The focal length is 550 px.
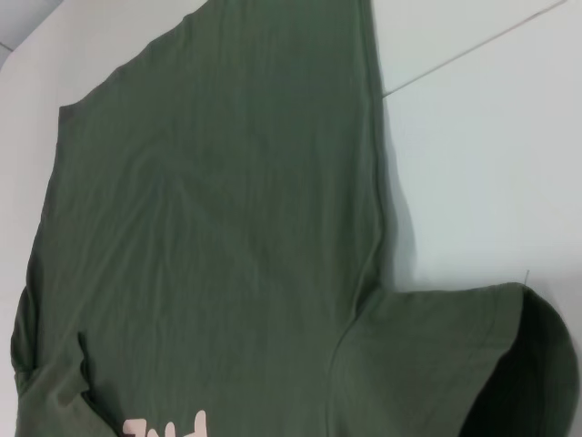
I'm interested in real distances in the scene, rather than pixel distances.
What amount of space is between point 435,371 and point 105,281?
1.334 feet

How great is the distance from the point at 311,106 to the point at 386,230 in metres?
0.153

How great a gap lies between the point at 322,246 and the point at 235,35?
12.05 inches

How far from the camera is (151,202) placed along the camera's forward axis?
588mm

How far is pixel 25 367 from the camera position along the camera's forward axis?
0.619m

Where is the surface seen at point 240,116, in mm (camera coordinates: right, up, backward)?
(-54, 101, -537)

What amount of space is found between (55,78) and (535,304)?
87.7 cm

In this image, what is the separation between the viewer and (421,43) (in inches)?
16.48

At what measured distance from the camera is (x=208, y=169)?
54.0 centimetres

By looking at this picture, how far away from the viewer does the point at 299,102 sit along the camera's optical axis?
0.485 metres

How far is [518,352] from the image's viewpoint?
28.3 centimetres

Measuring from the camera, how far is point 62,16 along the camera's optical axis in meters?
1.024

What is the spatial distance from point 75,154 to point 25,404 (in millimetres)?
331

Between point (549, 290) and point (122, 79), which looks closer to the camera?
point (549, 290)

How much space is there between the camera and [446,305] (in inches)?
12.53

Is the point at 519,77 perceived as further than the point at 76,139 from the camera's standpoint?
No

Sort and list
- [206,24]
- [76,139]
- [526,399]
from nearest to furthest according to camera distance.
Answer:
[526,399] → [206,24] → [76,139]

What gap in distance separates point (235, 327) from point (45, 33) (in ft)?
2.867

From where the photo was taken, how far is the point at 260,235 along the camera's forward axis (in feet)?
1.496

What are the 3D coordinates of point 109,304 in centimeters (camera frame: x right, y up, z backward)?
(-19.1, -8.6, -56.8)

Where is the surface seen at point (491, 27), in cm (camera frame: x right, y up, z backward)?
(13.4, 13.2, -38.1)

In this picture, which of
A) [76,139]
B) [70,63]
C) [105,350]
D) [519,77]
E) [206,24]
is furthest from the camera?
[70,63]
